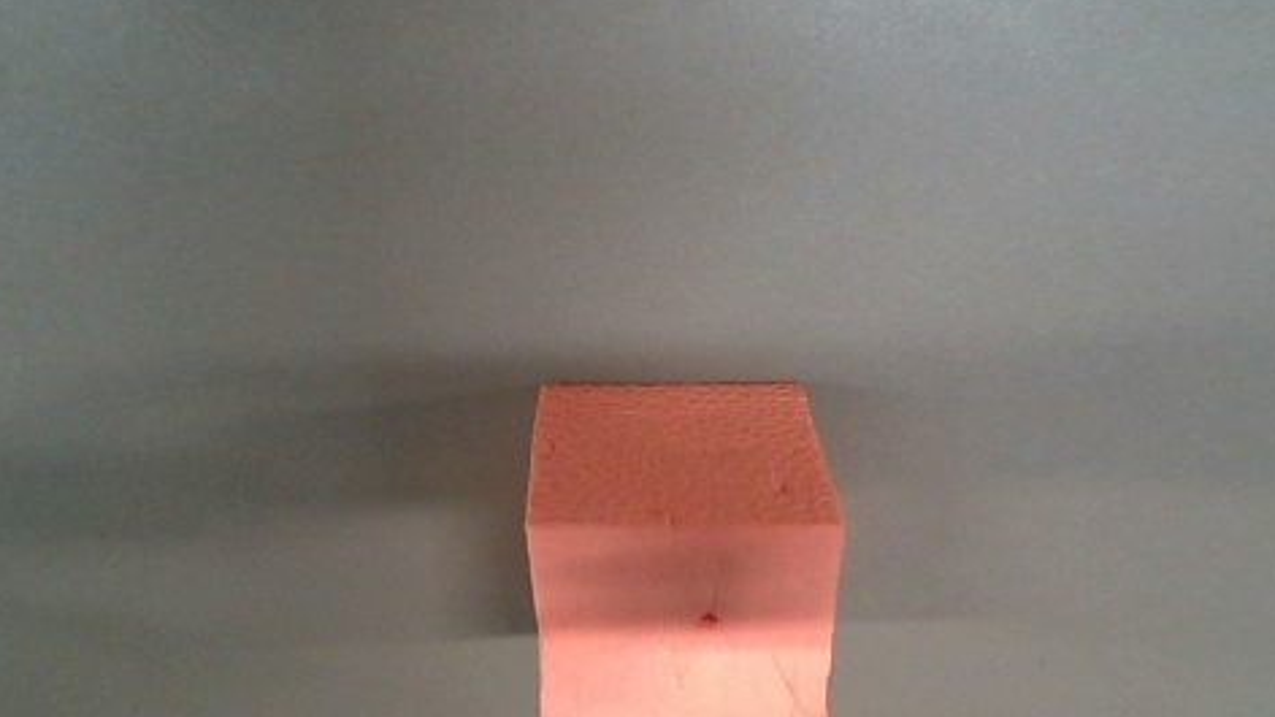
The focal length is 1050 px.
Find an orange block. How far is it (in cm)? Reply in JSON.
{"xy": [688, 528], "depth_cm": 18.7}
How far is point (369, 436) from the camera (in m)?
0.243
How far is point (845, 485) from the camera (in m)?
0.254
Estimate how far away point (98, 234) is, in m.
0.221
